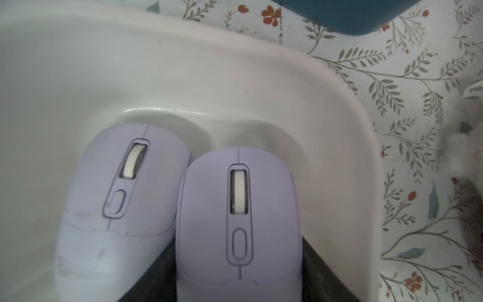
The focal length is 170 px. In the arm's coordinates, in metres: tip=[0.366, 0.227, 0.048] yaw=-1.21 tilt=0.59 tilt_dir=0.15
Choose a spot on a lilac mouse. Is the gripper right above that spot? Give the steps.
Lilac mouse: pixel (235, 209)
Where the gripper would land: (240, 244)
Offset right in the picture ~ -0.006 m
Offset up in the picture ~ 0.024 m
Picture right, in the arm's axes = (cos(yaw), sin(yaw)) = (cos(-1.21), sin(-1.21)) = (0.353, -0.936)
Picture up, in the arm's axes = (-sin(yaw), cos(yaw)) = (0.936, 0.353)
Move = offset right * picture right + offset up * picture up = -0.006 * (0.353, -0.936) + 0.024 * (0.936, 0.353) = (0.020, 0.014) m
Goal = tip + move = (0.366, 0.227) + (0.020, 0.014) = (0.386, 0.241) m
Distance to move = sqrt(0.020**2 + 0.014**2) = 0.024 m
Lined up (within 0.02 m)? 0.024 >= 0.02, so no
